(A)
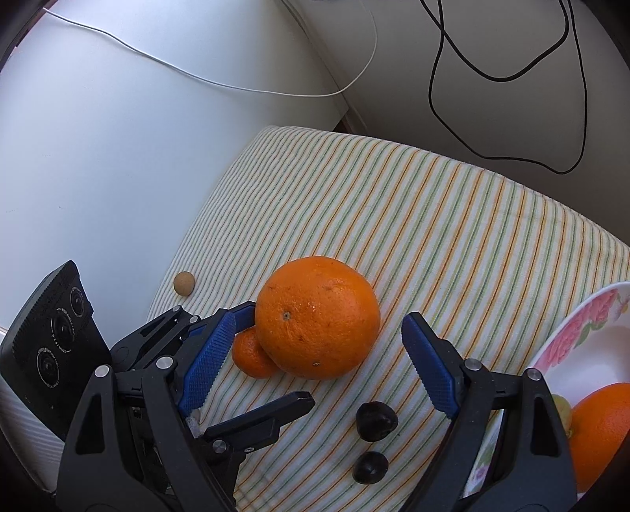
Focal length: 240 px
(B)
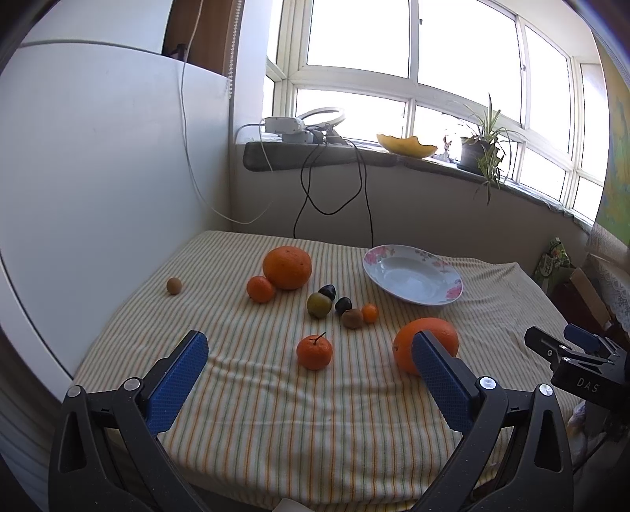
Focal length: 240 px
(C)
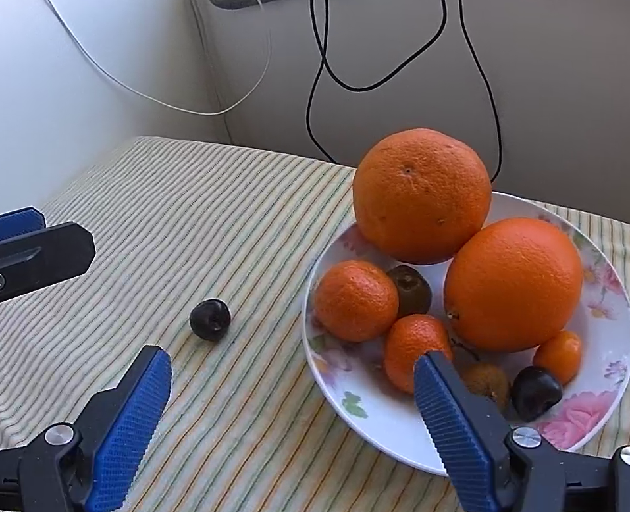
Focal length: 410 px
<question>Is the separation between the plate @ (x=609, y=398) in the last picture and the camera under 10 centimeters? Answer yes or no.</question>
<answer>No</answer>
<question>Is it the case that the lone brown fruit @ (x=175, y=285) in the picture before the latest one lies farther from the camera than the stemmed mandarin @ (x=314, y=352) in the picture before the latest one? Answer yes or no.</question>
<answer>Yes</answer>
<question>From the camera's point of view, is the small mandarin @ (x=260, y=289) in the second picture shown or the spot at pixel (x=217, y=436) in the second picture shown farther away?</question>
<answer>The small mandarin @ (x=260, y=289) in the second picture shown</answer>
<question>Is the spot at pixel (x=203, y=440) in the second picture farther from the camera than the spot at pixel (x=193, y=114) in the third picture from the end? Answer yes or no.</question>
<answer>No</answer>
